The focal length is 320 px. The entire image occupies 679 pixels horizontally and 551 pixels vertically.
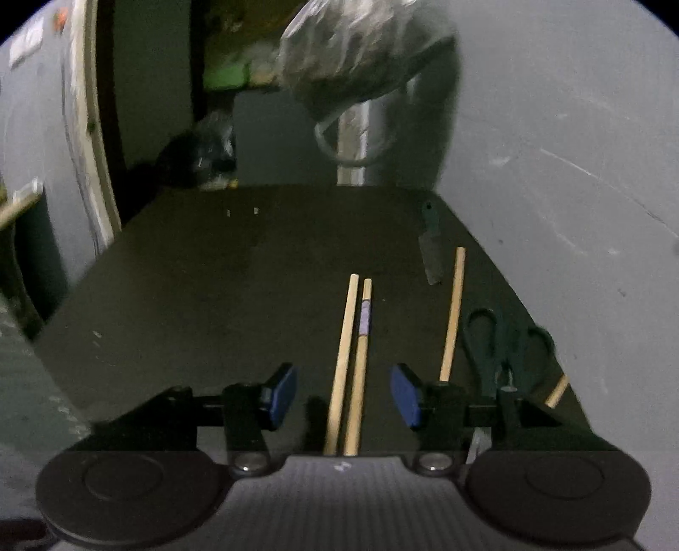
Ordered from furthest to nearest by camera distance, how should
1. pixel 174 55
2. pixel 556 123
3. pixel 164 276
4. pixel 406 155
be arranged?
pixel 174 55 > pixel 406 155 > pixel 164 276 > pixel 556 123

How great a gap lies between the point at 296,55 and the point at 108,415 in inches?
17.37

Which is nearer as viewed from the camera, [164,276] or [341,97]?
[164,276]

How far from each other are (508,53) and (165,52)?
1.95 metres

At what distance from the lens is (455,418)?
0.248 ft

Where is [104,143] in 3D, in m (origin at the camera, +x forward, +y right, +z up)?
(0.624, -0.692, 0.439)

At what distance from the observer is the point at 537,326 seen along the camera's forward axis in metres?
0.24

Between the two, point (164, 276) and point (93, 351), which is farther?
point (164, 276)

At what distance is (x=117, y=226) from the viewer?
0.78 m

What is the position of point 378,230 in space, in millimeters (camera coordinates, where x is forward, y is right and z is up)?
(371, 40, 79)

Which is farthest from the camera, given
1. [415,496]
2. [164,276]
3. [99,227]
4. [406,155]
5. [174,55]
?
[174,55]

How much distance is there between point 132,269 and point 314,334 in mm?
228

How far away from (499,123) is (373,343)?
0.918ft

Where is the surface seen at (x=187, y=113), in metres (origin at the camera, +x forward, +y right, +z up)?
(1.485, -0.946, 1.096)

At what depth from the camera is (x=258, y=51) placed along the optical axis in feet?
4.60

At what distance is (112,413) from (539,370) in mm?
312

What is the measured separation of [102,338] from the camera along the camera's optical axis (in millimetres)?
213

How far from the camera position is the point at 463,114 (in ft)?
1.20

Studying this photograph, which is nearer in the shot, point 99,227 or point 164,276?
point 164,276

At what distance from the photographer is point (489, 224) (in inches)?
13.29

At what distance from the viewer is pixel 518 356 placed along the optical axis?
213 mm

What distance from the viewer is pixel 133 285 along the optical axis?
271 millimetres

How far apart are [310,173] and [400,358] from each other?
3.303ft
